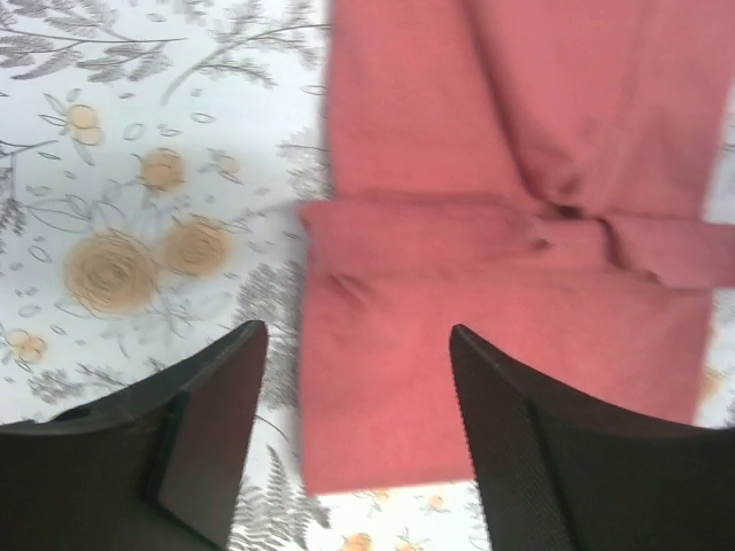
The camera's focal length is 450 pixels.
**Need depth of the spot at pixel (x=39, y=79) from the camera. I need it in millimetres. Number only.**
188

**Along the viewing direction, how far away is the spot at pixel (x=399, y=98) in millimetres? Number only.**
226

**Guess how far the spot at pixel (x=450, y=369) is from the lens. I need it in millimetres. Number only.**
266

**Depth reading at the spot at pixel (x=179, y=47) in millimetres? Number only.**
199

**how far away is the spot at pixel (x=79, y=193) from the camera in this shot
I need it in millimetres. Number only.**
202

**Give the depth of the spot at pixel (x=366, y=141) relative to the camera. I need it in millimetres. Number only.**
225

